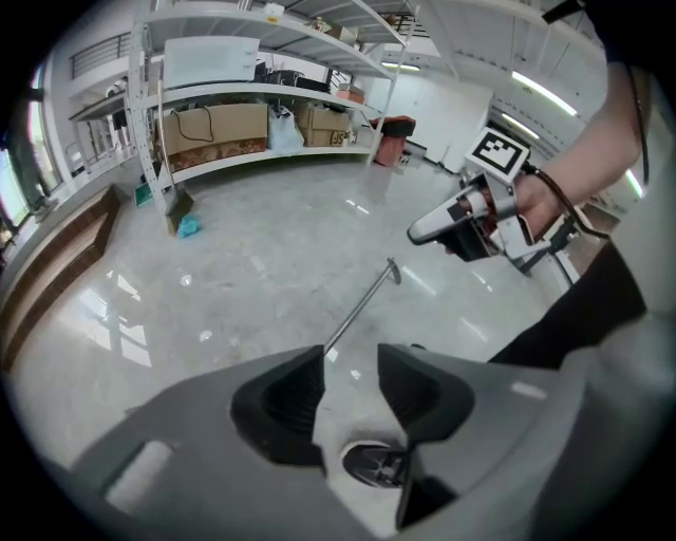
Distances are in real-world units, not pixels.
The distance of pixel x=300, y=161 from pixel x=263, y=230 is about 42.0 inches.
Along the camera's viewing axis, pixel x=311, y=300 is 19.1 inches out.
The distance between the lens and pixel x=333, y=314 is 18.5 inches.
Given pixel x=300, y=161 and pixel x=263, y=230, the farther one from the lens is pixel x=300, y=161.
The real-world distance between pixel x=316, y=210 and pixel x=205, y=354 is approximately 29.9 inches.
